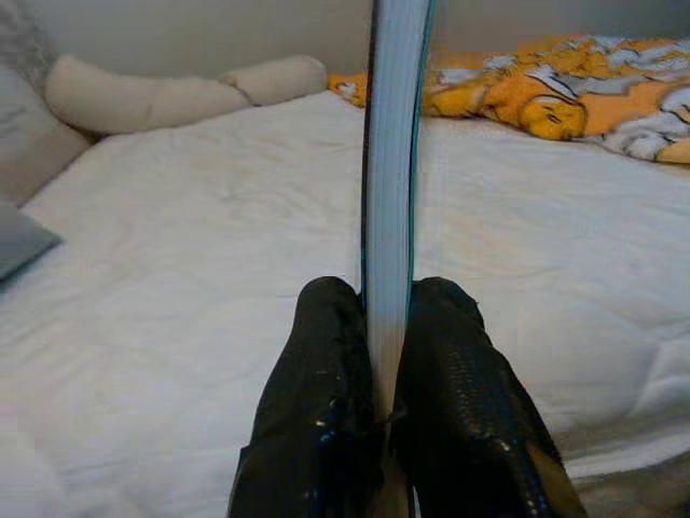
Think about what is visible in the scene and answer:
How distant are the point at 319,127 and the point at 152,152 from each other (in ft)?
1.276

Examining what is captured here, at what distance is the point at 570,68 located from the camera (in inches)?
40.62

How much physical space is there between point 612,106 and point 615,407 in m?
0.527

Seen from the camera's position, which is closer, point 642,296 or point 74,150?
point 642,296

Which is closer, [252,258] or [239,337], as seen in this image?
[239,337]

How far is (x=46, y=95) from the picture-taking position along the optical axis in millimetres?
1106

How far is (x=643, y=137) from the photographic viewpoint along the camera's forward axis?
604 mm

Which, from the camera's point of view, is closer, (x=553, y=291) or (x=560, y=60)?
(x=553, y=291)

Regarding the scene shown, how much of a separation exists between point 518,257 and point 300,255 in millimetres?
243

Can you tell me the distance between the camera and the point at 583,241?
46.2cm

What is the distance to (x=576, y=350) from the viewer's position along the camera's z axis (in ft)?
1.206

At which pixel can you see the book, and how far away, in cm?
(389, 162), 6.8 cm

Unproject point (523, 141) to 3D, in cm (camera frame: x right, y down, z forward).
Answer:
(29.1, -18.8, 71.9)

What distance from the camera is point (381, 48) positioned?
65mm

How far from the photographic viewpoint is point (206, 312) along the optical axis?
45.3cm

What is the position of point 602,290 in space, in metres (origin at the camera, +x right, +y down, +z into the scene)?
(0.236, 0.032, 0.403)

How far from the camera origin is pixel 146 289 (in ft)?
1.653

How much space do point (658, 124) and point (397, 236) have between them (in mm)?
713
